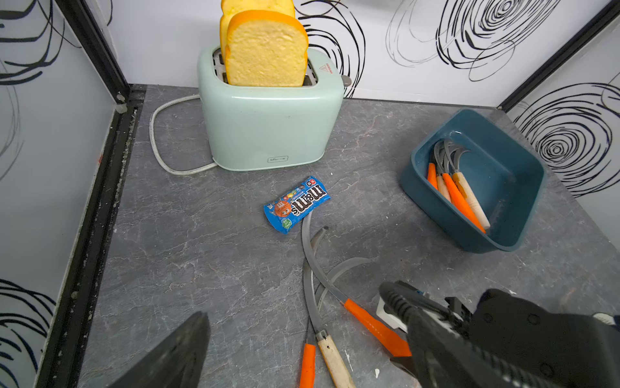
Question: Sideways bump of the candy pack with the gripper: leading edge is right or left, camera view?
Answer: left

Question: If fog creeps into the image from the top edge, which of the candy pack or the orange-handled sickle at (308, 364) is swallowed first?
Answer: the candy pack

Question: A horizontal line sweeps up the photo from the bottom edge. Which of the candy pack or the orange-handled sickle does it touch first?
Answer: the orange-handled sickle

Question: In the camera image, does the candy pack fail to be on the gripper's left?
Answer: no

